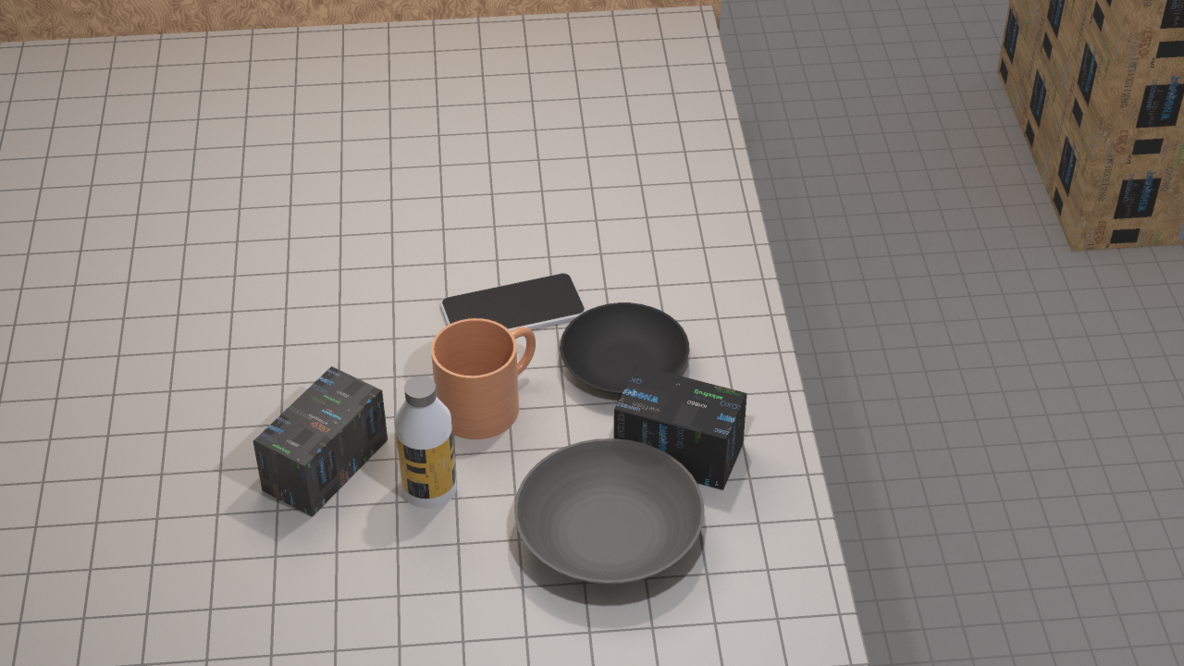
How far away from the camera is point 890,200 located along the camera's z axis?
346.7 centimetres

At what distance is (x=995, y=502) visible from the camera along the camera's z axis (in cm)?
293.6

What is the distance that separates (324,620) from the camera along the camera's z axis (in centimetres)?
179.6

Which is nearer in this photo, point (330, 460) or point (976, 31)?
point (330, 460)

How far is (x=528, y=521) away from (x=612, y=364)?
254 millimetres

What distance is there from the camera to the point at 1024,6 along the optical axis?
3542 millimetres

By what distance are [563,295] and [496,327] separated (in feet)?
0.554

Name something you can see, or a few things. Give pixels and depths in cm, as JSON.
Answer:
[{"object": "box", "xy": [684, 422], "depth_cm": 187.6}, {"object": "bottle", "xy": [425, 446], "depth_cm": 183.3}]

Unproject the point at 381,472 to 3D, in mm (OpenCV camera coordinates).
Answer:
(-215, 142, 1932)

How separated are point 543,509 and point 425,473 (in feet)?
0.402

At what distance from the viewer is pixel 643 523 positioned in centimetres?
187.7

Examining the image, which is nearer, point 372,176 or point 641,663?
point 641,663

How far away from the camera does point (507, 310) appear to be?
209.4 centimetres

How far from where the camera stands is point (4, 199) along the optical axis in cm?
224.9

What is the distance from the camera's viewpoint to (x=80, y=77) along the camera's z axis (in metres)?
2.425

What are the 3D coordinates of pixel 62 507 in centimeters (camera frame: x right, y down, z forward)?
(-53.1, 17.5, 189.9)

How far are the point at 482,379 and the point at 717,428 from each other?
0.242 meters

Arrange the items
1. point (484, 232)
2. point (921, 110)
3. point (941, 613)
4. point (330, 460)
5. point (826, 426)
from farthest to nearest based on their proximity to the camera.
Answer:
point (921, 110), point (826, 426), point (941, 613), point (484, 232), point (330, 460)
